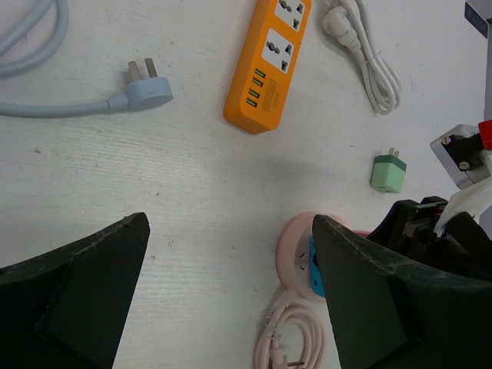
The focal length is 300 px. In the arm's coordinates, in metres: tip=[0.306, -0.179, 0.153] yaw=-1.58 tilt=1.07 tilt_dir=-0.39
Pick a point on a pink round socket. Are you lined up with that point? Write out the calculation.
Pink round socket: pixel (293, 249)
Going straight down, the gripper lands at: (146, 214)
Offset right in the picture ≈ 0.145 m
Offset up in the picture ≈ -0.038 m
Picture right, in the arm's axes = (cos(yaw), sin(yaw)) = (cos(-1.58), sin(-1.58)) = (-0.009, -1.000)
Picture up, in the arm's axes = (-sin(yaw), cos(yaw)) = (1.000, -0.009)
Move = offset right × picture right + offset up × picture up = 0.145 × (-0.009, -1.000) + (-0.038) × (1.000, -0.009) = (-0.039, -0.145) m
Goal = tip + move = (0.306, -0.179) + (-0.039, -0.145) = (0.267, -0.324) m
Length of the move = √((-0.039)² + (-0.145)²) = 0.150 m
Lined up (within 0.02 m)? 0.150 ≥ 0.02, so no
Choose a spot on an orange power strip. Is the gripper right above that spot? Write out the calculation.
Orange power strip: pixel (257, 98)
Going straight down, the gripper lands at: (146, 214)
Offset right in the picture ≈ 0.092 m
Offset up in the picture ≈ 0.111 m
Picture right, in the arm's axes = (cos(yaw), sin(yaw)) = (cos(-1.58), sin(-1.58)) = (-0.009, -1.000)
Picture up, in the arm's axes = (-sin(yaw), cos(yaw)) = (1.000, -0.009)
Move = offset right × picture right + offset up × picture up = 0.092 × (-0.009, -1.000) + 0.111 × (1.000, -0.009) = (0.110, -0.093) m
Goal = tip + move = (0.306, -0.179) + (0.110, -0.093) = (0.416, -0.272) m
Length of the move = √(0.110² + (-0.093)²) = 0.144 m
Lined up (within 0.02 m)? 0.144 ≥ 0.02, so no
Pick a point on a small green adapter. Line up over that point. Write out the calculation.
Small green adapter: pixel (390, 169)
Going straight down, the gripper lands at: (146, 214)
Offset right in the picture ≈ 0.314 m
Offset up in the picture ≈ 0.058 m
Picture right, in the arm's axes = (cos(yaw), sin(yaw)) = (cos(-1.58), sin(-1.58)) = (-0.009, -1.000)
Picture up, in the arm's axes = (-sin(yaw), cos(yaw)) = (1.000, -0.009)
Move = offset right × picture right + offset up × picture up = 0.314 × (-0.009, -1.000) + 0.058 × (1.000, -0.009) = (0.055, -0.315) m
Goal = tip + move = (0.306, -0.179) + (0.055, -0.315) = (0.361, -0.494) m
Length of the move = √(0.055² + (-0.315)²) = 0.320 m
Already lined up (within 0.02 m)? 0.320 ≥ 0.02, so no
